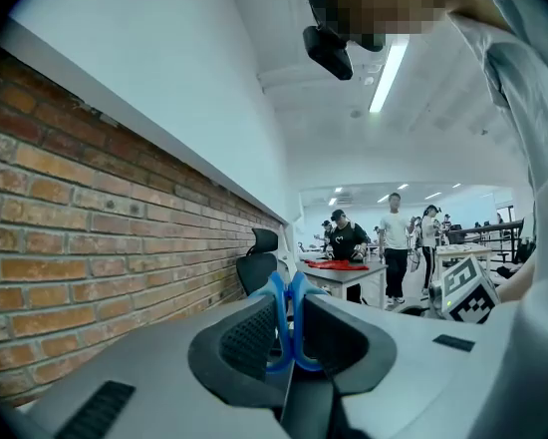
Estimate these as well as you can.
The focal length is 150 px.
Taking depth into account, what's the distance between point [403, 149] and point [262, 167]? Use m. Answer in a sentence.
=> That's roughly 3.33 meters.
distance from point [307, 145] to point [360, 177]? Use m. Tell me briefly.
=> Around 1.29 meters.
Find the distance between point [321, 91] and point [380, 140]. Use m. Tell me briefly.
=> Estimated: 1.83 meters.
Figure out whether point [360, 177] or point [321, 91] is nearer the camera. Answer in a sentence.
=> I'd say point [321, 91].
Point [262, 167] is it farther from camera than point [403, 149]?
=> Nope
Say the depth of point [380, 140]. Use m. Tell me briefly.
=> 2.65 meters, roughly.
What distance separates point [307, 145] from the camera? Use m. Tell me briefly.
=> Maybe 2.97 meters.
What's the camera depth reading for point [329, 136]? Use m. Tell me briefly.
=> Estimated at 2.88 meters.
